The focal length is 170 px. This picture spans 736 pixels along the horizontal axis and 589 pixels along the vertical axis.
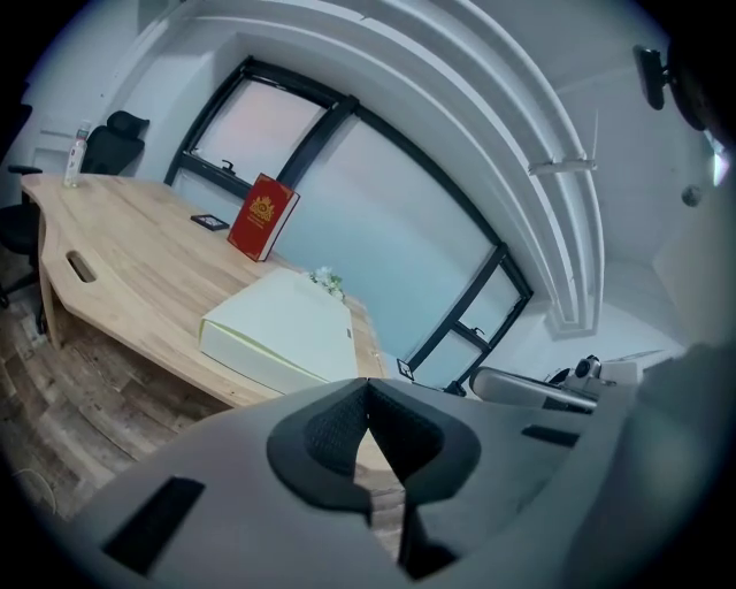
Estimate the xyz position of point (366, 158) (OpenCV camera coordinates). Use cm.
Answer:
(-0.1, -92.2, 99.4)

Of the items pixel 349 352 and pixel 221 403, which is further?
pixel 349 352

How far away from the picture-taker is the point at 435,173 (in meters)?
1.067

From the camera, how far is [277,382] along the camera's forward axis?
0.695 ft

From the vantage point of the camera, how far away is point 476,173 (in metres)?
0.854

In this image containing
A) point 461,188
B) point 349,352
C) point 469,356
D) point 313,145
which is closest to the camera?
point 349,352

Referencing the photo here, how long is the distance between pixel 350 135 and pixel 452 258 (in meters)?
1.220

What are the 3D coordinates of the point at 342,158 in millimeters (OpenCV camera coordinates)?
(-160, -906, 971)

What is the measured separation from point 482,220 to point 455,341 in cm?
121.3

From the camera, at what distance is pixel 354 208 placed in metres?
1.109

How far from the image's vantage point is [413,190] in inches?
44.30

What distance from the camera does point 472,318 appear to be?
165.5 centimetres

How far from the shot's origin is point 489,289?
156.7 centimetres

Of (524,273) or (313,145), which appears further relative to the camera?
(524,273)

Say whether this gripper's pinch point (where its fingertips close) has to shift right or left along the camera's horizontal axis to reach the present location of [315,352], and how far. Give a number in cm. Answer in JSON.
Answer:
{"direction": "left", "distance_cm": 8.6}

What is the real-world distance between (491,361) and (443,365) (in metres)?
0.656

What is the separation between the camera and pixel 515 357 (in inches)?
62.38

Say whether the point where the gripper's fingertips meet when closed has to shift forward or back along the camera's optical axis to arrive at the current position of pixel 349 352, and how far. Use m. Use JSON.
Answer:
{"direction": "forward", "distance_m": 0.207}

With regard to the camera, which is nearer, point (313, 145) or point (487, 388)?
point (487, 388)

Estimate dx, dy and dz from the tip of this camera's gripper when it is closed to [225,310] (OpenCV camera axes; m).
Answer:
(-0.199, -0.033, 0.090)

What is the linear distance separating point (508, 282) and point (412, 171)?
4.992ft

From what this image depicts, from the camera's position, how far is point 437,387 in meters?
1.939

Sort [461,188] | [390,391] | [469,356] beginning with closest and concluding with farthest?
[390,391] → [461,188] → [469,356]

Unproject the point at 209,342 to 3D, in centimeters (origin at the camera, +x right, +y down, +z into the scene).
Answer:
(-20.5, 6.2, 17.9)

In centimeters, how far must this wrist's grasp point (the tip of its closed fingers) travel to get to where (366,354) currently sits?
37.8

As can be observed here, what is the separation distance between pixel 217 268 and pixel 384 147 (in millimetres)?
1237

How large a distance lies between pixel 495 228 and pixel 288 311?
1.685 metres
